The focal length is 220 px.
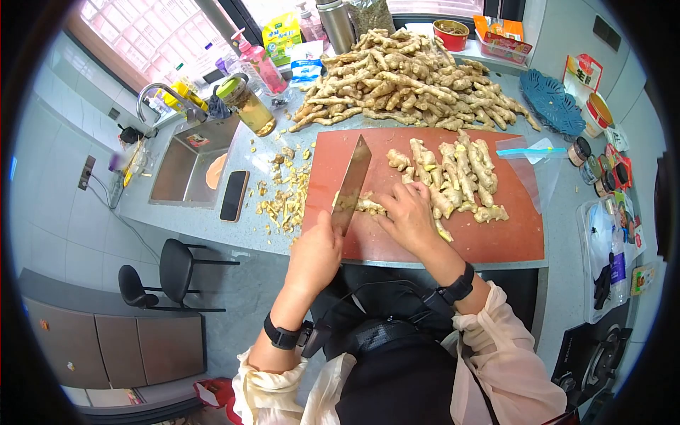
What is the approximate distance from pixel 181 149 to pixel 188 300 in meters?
1.25

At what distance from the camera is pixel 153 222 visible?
0.70m

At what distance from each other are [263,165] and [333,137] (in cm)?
20.8

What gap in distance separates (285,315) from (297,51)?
29.94 inches

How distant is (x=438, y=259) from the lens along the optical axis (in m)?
0.33

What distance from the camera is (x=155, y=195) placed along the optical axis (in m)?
0.79

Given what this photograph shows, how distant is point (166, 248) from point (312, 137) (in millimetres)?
1511

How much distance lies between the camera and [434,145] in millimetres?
430

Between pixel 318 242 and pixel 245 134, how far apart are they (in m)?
0.52

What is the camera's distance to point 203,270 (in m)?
1.49

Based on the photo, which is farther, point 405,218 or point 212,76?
point 212,76

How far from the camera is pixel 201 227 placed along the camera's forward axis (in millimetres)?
572

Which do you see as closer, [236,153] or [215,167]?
[236,153]

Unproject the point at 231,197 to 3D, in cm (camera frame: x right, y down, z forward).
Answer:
(-30.3, -2.8, 54.4)

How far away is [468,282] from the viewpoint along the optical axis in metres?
0.30

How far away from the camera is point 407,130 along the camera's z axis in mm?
460

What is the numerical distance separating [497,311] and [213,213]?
728 millimetres

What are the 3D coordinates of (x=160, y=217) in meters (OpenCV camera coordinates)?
(-0.756, 0.041, 0.677)

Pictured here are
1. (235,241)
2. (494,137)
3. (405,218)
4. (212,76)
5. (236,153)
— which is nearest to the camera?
(405,218)

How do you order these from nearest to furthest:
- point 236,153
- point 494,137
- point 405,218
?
point 405,218 → point 494,137 → point 236,153

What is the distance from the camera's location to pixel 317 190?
48.2 centimetres

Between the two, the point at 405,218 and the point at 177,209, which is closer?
the point at 405,218

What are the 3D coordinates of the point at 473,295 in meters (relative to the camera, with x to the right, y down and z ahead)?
(0.223, 0.148, 0.297)
